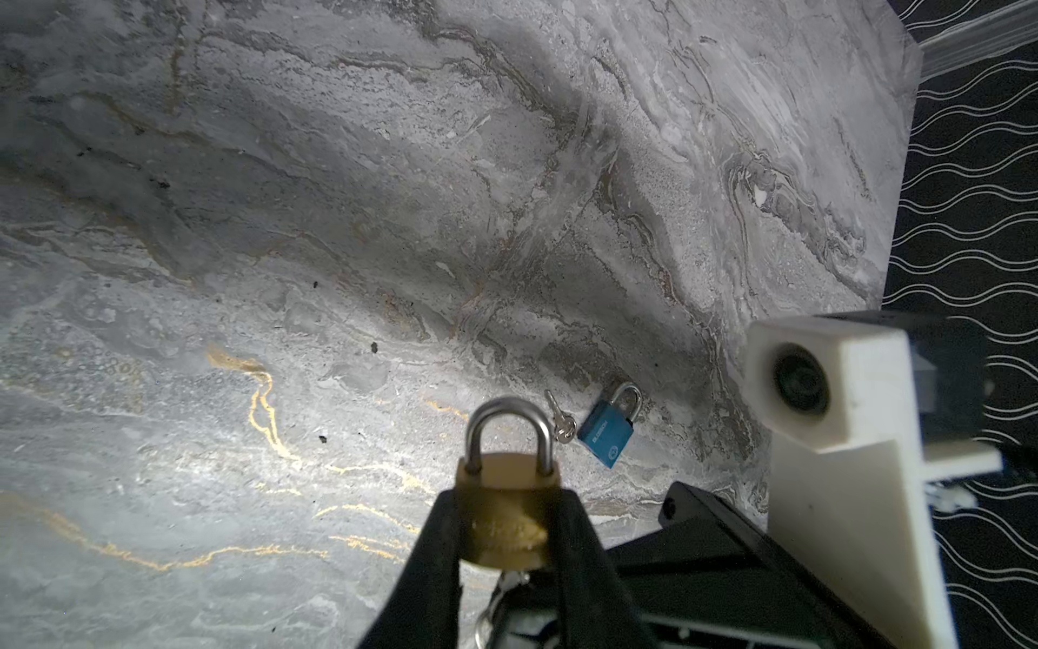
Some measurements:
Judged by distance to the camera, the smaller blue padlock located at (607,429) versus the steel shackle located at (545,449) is farther.
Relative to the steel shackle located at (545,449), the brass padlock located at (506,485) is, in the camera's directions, 1 centimeter left, 1 centimeter down and 1 centimeter back.
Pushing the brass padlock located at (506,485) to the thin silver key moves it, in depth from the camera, farther
